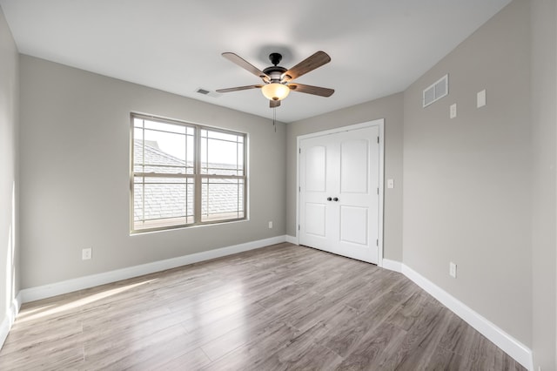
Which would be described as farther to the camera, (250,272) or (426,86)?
(250,272)

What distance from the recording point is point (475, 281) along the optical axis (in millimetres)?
2033

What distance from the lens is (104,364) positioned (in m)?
1.57

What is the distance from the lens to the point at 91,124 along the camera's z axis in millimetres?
2738

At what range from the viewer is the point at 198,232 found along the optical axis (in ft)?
12.1

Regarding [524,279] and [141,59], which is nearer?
[524,279]

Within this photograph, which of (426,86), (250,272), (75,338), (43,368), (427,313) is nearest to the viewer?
(43,368)

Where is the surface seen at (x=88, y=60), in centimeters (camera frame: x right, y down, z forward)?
(-200, -131, 249)

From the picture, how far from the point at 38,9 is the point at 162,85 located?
138 centimetres

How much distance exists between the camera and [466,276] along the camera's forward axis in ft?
6.98

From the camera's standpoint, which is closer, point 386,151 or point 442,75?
point 442,75

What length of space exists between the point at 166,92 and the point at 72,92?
104 centimetres

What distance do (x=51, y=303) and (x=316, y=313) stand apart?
2.64 meters

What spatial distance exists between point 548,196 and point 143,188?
153 inches

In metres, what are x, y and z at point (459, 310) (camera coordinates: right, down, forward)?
(1.67, 1.15, 2.17)

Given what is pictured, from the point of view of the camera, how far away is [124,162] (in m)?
2.99

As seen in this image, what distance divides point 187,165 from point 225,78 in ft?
4.83

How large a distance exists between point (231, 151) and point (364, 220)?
8.35 ft

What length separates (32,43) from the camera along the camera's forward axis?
7.21ft

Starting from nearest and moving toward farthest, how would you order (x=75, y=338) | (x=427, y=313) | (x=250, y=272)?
(x=75, y=338) < (x=427, y=313) < (x=250, y=272)

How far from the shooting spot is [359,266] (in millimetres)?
3549

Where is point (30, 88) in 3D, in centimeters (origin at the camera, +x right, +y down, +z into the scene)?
(-252, -99, 240)

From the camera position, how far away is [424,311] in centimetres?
228
